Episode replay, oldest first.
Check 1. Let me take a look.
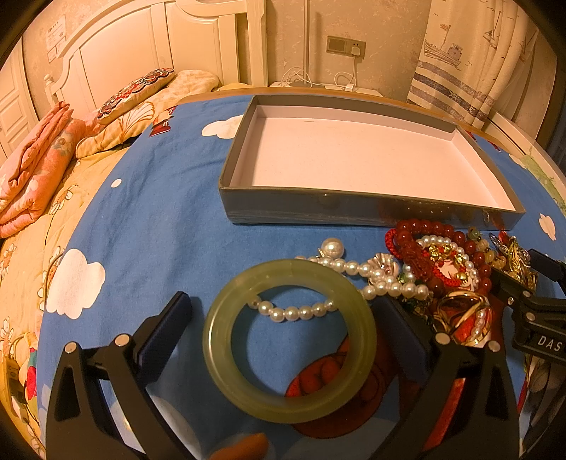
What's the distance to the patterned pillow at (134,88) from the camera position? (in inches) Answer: 20.4
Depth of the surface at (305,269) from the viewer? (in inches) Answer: 3.9
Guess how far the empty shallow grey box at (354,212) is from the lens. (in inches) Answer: 5.1
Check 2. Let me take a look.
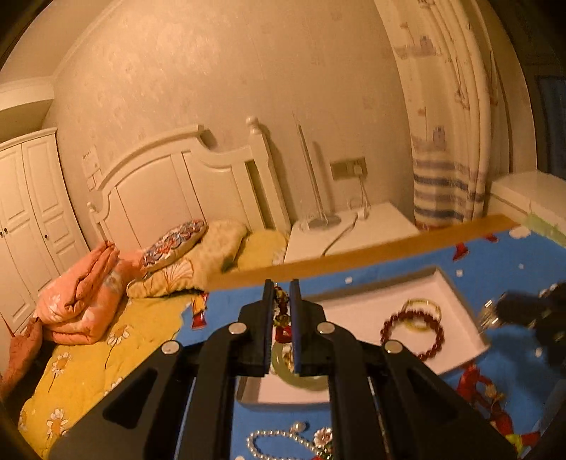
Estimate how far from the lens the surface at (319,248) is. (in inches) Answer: 31.6
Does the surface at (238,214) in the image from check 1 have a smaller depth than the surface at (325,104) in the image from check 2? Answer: Yes
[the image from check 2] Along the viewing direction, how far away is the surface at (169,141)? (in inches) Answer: 38.8
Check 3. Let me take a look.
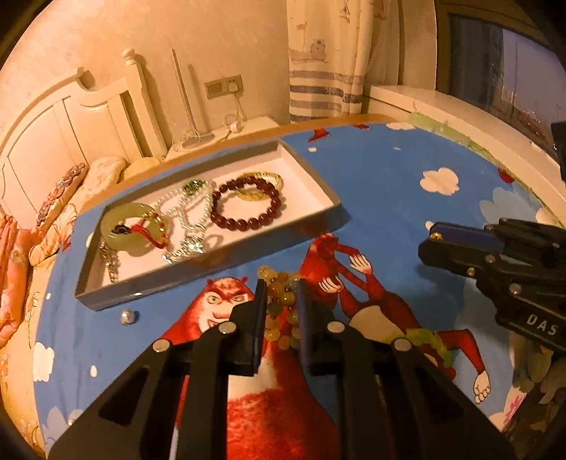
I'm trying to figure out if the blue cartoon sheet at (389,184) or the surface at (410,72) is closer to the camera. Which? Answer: blue cartoon sheet at (389,184)
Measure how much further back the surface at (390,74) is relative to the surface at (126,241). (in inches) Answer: 12.7
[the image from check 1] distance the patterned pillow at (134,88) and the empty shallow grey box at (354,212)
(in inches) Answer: 33.7
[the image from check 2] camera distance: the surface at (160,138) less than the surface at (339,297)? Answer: No
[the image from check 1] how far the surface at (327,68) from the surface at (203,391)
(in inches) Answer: 43.4
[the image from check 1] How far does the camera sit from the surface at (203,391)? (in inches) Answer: 3.3
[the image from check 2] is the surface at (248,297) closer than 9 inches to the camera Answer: No
